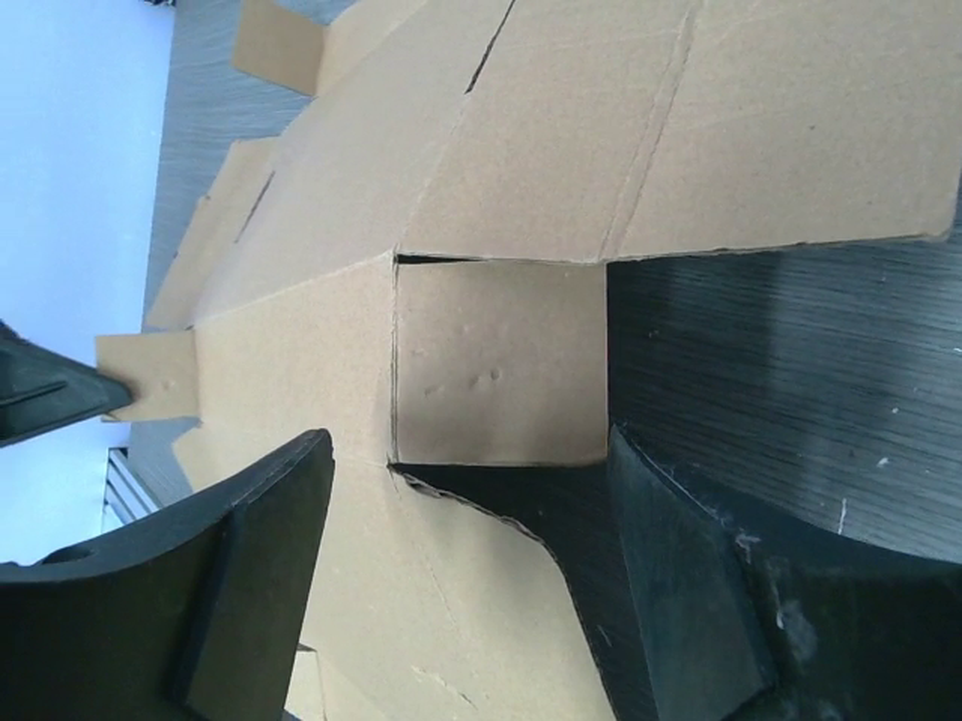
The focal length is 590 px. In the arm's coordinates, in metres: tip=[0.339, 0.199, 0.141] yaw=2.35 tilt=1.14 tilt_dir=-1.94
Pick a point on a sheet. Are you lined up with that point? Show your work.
Sheet: pixel (526, 135)
Spot straight below the gripper: (519, 436)
Error right in the picture ~ 0.007 m
Error up in the picture ~ 0.084 m
Picture right, in the arm's axes = (cos(yaw), sin(yaw)) = (cos(2.35), sin(2.35)) = (-0.703, 0.711)
Picture up, in the arm's axes = (-sin(yaw), cos(yaw)) = (-0.711, -0.703)
Move = error right * picture right + error up * picture up = 0.007 * (-0.703, 0.711) + 0.084 * (-0.711, -0.703) = (-0.065, -0.054) m
Goal = tip + move = (0.339, 0.199) + (-0.065, -0.054) = (0.274, 0.145) m
Length of the move = sqrt((-0.065)**2 + (-0.054)**2) = 0.085 m
Lined up (within 0.02 m)? 0.085 >= 0.02, so no
